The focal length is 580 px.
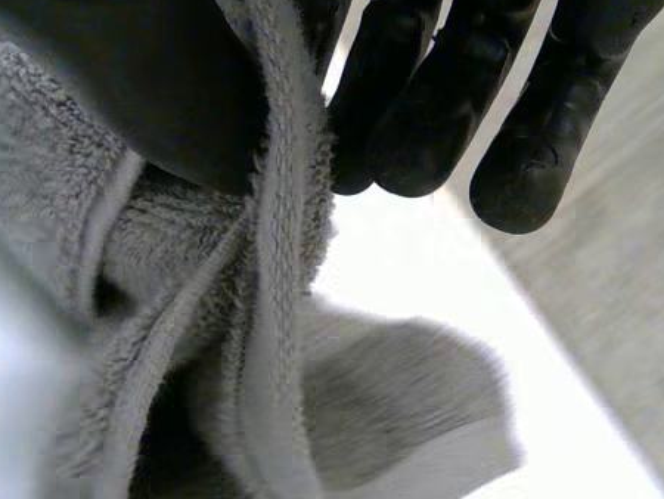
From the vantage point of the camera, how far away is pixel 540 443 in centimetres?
41.1

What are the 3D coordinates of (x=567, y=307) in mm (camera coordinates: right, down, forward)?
(239, 59, 591)

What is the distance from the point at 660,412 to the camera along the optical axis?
529 millimetres

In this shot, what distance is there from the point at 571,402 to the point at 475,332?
4.80 inches

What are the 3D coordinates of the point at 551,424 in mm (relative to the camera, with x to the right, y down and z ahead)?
(167, 134, 445)

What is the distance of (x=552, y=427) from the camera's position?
44.3cm

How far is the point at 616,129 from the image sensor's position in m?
0.576

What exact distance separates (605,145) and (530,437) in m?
0.325

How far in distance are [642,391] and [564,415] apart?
0.119m

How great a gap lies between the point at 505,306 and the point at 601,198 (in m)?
0.151

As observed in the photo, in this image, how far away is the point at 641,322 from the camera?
0.546m

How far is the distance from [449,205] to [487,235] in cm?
5.6

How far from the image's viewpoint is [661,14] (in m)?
0.558

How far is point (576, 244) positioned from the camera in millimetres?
590

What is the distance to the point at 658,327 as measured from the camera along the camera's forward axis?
1.758 feet

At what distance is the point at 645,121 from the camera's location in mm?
559

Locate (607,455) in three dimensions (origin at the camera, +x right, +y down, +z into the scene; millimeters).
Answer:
(228, 170, 480)
